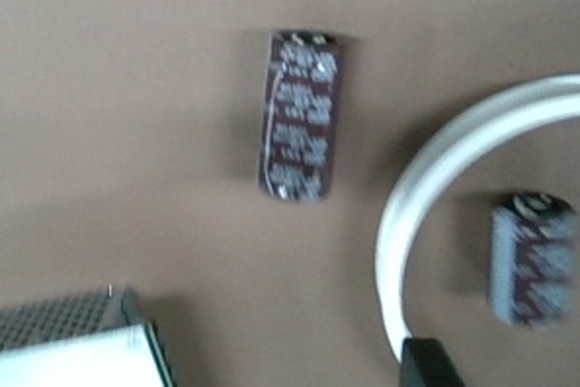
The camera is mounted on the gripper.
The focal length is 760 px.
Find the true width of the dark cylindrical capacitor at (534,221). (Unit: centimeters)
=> 2.9 centimetres
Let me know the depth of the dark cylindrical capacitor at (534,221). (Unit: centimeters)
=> 28.7 centimetres
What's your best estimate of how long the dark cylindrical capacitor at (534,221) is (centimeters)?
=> 5.2 centimetres
